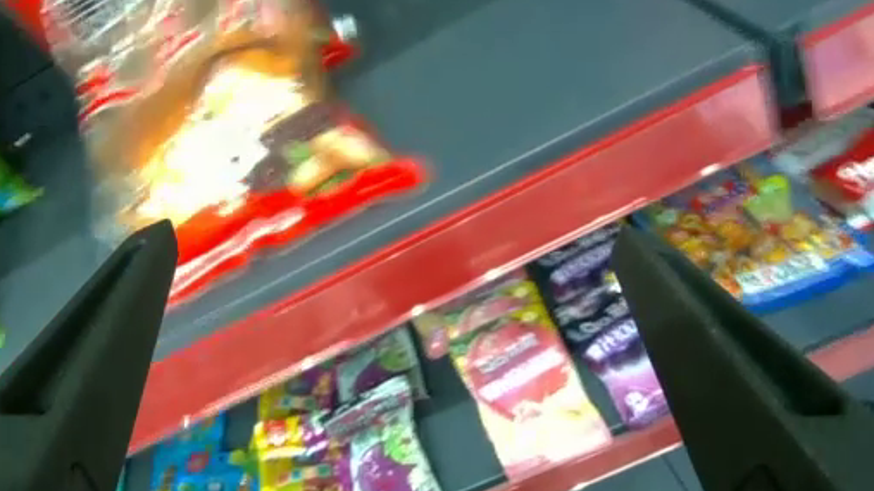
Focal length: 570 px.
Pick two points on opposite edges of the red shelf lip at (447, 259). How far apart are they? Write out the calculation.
Physical size ≈ 3.5 cm
Edges: (431, 227), (463, 290)
Size in the image = sqrt((463 - 431)^2 + (290 - 227)^2) = 71 px
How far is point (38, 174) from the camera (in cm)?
46.1
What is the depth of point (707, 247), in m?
0.59
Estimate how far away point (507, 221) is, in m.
0.26
